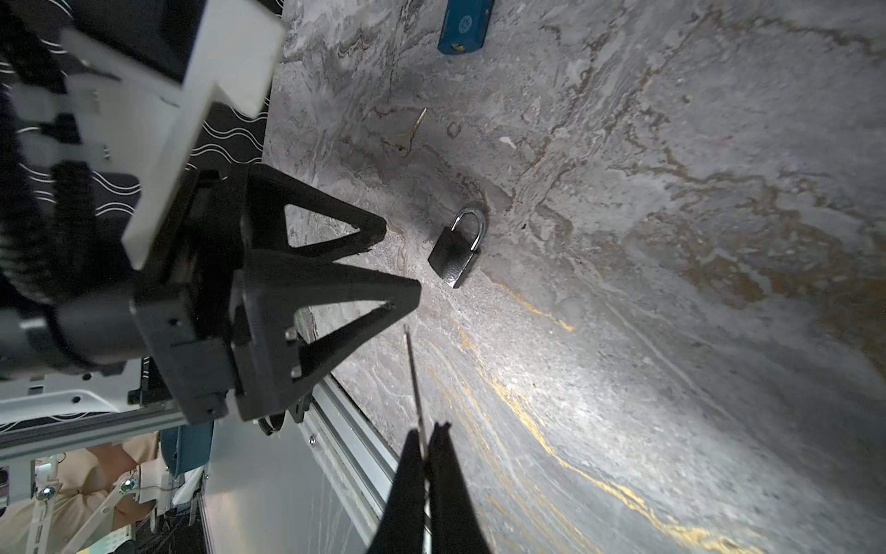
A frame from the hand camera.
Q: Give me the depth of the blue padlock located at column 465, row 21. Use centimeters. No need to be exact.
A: Close to 21 cm.
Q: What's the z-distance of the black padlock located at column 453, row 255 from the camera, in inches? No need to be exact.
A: It's 8 in away.
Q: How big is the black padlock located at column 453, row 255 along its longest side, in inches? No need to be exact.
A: It's about 2 in long.
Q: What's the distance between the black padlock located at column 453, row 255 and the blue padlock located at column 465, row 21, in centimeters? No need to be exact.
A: About 15 cm, straight-line.
